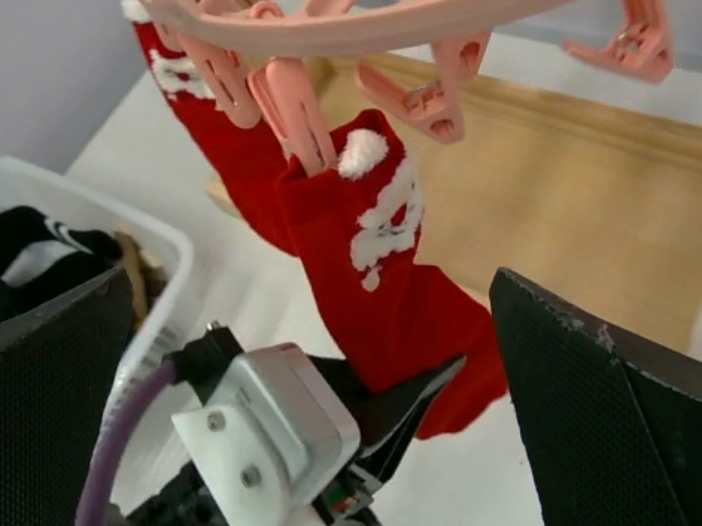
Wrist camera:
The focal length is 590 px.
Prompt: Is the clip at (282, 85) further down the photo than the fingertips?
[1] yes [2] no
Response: [2]

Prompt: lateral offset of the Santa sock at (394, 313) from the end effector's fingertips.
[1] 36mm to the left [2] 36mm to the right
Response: [2]

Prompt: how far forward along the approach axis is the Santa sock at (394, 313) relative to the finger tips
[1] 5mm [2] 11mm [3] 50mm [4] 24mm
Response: [3]

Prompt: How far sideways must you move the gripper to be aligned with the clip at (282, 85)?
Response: 10mm to the left

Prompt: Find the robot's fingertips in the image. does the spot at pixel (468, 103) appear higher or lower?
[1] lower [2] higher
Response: [2]

